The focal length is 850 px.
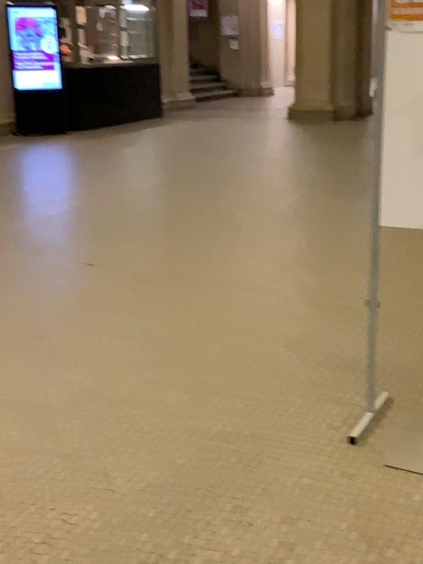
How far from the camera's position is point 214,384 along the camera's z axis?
351cm

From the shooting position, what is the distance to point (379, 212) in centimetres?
289

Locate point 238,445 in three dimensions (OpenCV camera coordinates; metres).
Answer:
(0.10, 0.57, 2.99)

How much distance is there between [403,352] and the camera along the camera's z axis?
12.3ft

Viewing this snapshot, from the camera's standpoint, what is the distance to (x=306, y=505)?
2593mm

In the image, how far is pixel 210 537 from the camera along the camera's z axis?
8.02 feet

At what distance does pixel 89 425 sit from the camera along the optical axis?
3.17m

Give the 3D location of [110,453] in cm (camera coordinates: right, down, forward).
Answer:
(-35, 58, 296)

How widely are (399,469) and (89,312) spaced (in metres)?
2.08

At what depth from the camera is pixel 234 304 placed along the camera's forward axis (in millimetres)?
4453

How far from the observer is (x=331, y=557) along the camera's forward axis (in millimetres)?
2328

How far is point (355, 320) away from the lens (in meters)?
4.17

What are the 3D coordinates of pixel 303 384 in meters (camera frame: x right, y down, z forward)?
(0.37, 0.42, 3.48)
